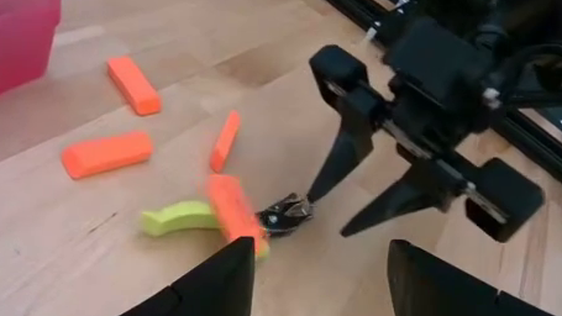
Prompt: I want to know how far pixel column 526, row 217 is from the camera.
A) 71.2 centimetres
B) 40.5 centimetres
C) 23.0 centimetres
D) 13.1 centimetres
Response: C)

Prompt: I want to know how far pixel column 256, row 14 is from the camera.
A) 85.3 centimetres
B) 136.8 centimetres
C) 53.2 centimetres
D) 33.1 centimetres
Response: C)

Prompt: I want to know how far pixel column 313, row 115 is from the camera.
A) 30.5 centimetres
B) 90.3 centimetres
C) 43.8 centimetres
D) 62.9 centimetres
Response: C)

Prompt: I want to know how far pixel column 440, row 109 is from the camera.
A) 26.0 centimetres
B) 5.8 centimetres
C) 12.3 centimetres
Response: A)

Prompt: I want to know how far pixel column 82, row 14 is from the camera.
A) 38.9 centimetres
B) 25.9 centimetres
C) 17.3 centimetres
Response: A)

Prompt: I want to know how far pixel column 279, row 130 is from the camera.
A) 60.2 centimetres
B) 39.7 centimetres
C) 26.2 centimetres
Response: B)

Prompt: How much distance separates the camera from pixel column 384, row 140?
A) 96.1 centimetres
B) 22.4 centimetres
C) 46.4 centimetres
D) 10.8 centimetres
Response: C)

